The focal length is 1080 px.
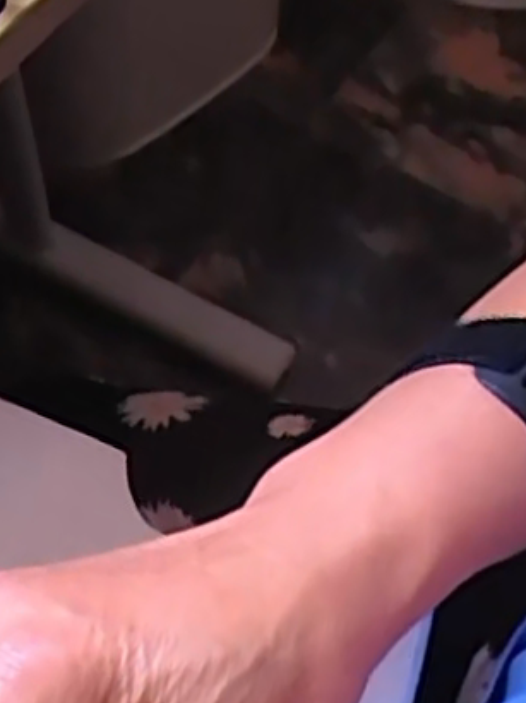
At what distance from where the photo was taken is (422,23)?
1470 millimetres

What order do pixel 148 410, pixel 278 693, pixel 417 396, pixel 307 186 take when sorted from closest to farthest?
1. pixel 278 693
2. pixel 417 396
3. pixel 148 410
4. pixel 307 186

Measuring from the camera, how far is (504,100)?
1435 millimetres

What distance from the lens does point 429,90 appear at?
1.412 metres

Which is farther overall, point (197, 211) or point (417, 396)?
point (197, 211)

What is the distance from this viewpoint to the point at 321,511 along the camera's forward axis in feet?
0.843

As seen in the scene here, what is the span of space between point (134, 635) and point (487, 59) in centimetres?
138.0

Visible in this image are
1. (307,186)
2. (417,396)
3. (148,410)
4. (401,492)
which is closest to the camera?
(401,492)

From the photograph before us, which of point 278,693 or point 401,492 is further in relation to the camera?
point 401,492

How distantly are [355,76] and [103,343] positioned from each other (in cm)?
51.5

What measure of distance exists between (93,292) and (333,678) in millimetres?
988

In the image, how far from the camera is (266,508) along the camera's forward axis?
10.22 inches

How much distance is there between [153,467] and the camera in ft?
1.771

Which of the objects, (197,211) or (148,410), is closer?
(148,410)

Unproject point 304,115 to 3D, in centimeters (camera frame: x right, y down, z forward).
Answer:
(5.3, -30.6, 140.7)

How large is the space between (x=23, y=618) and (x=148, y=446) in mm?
335

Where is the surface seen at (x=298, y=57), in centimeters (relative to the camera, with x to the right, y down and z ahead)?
(4.5, -37.5, 137.9)

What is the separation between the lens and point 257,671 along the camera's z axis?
0.216m

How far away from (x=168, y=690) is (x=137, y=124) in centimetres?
121.5

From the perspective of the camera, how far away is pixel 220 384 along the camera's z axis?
1172 millimetres

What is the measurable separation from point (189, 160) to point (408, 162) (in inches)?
10.63

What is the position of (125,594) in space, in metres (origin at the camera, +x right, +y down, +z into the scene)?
(-0.028, 0.050, 0.222)

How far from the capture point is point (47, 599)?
0.217 m
